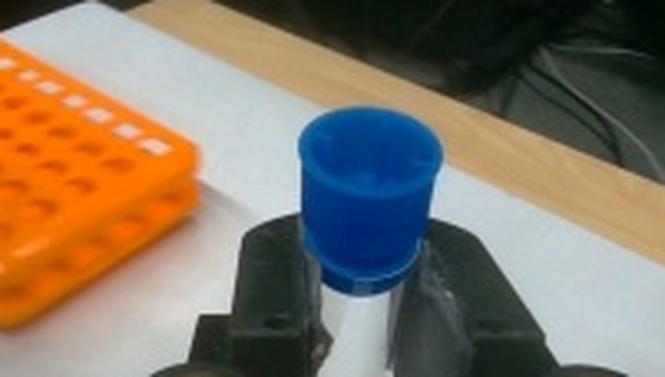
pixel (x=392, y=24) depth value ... 164.0 cm
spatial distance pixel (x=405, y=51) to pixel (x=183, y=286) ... 139.2 cm
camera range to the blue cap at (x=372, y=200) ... 6.7 cm
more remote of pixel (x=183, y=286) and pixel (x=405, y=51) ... pixel (x=405, y=51)
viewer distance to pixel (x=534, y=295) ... 34.5 cm
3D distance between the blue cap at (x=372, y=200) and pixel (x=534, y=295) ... 29.6 cm
